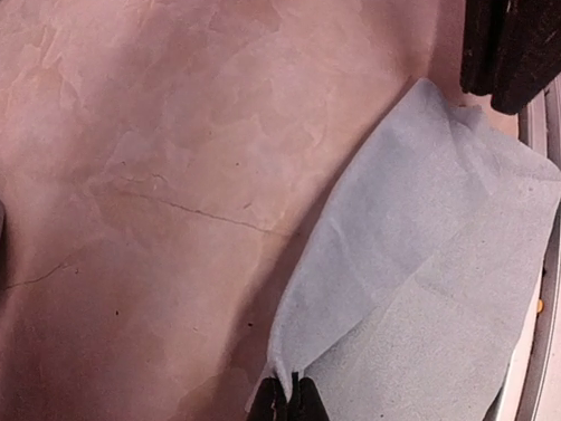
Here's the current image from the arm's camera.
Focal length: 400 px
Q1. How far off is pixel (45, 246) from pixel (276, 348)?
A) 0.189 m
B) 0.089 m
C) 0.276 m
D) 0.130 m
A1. B) 0.089 m

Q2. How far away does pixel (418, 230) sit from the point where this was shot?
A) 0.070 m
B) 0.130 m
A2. B) 0.130 m

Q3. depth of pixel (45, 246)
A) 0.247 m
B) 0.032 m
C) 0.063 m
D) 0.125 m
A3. D) 0.125 m

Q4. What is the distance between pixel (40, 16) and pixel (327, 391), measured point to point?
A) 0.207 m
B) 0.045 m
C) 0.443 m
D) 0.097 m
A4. A) 0.207 m

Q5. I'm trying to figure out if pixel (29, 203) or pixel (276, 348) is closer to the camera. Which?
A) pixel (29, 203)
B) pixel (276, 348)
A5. B) pixel (276, 348)

